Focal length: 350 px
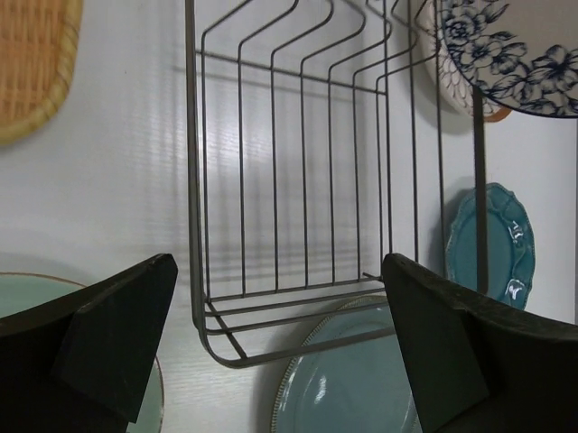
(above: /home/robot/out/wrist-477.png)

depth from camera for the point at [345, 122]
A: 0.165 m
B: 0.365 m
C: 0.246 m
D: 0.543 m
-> B
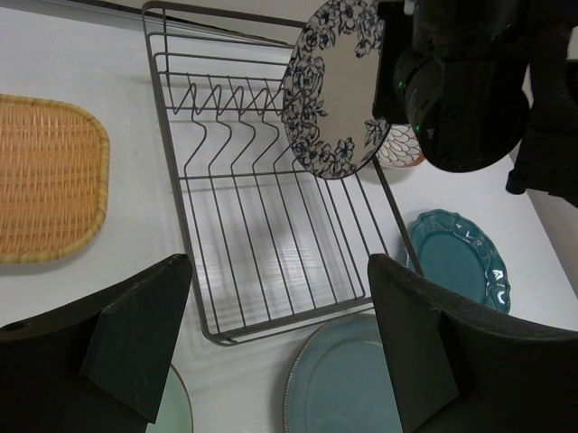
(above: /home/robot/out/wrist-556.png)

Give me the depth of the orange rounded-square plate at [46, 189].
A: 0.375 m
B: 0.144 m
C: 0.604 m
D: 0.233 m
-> A
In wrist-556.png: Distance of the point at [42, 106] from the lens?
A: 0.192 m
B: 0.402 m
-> B
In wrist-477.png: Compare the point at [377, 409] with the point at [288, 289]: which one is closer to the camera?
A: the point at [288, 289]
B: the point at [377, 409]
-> A
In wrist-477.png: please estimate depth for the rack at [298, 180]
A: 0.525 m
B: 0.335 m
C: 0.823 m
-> B
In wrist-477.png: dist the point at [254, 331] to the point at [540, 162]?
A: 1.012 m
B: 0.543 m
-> B
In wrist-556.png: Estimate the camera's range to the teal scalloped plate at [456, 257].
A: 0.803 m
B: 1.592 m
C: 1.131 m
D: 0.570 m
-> D
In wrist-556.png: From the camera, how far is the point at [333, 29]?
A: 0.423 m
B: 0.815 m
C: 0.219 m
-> A
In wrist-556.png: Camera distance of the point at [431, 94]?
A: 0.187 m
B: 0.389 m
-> A
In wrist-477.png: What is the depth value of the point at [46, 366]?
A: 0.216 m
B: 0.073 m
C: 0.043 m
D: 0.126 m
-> B
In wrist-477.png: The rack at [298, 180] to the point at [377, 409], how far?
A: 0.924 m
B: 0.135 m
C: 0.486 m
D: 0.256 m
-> D
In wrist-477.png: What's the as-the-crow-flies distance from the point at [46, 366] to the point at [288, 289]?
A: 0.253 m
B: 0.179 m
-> A
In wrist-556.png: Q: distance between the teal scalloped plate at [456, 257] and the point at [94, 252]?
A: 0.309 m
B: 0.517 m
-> B
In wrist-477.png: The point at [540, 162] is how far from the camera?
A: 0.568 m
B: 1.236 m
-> A
